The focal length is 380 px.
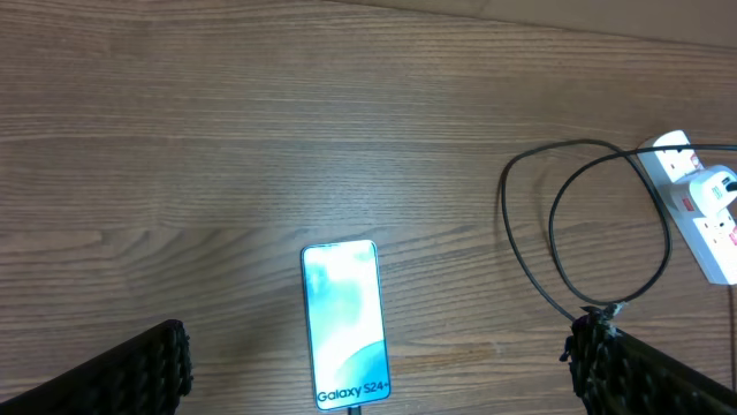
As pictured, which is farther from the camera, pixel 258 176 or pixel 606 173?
pixel 606 173

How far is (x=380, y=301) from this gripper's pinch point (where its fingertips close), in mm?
292

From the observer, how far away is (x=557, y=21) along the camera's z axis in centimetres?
47.2

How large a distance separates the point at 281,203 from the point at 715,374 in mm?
577

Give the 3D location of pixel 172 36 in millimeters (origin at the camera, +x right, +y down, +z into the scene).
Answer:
(-199, -173, 374)

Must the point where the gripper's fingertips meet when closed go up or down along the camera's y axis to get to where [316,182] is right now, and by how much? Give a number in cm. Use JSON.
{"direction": "up", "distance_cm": 6.0}

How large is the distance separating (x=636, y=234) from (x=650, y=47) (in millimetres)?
266

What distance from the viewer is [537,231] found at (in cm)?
43.9

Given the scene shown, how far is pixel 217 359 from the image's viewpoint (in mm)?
347

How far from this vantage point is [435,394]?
389 millimetres

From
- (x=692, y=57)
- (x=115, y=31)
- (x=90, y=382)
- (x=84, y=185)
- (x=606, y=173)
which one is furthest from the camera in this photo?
(x=692, y=57)

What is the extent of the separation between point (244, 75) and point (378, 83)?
0.14 meters

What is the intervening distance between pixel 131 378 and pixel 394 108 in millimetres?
384

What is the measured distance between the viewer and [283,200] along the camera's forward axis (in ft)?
1.24

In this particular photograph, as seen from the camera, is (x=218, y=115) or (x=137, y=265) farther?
(x=218, y=115)

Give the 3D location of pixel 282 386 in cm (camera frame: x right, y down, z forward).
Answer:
(-8.3, 17.1, 35.7)

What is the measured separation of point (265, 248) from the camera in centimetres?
36.9

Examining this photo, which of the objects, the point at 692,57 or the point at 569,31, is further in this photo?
the point at 692,57

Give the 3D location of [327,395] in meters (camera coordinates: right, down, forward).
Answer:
(-0.040, 0.180, 0.357)

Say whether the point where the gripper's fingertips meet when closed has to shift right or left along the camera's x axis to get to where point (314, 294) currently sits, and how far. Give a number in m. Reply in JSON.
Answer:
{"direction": "left", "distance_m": 0.052}

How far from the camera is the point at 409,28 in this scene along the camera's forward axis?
0.43m

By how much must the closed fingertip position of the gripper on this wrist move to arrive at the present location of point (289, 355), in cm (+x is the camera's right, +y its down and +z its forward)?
(-7.6, 10.9, 26.6)

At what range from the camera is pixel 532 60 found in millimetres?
468

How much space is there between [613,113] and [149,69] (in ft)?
1.81

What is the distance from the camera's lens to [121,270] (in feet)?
1.11

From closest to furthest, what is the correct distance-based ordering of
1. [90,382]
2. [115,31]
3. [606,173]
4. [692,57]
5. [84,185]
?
[90,382]
[84,185]
[115,31]
[606,173]
[692,57]

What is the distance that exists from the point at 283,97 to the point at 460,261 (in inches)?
10.17
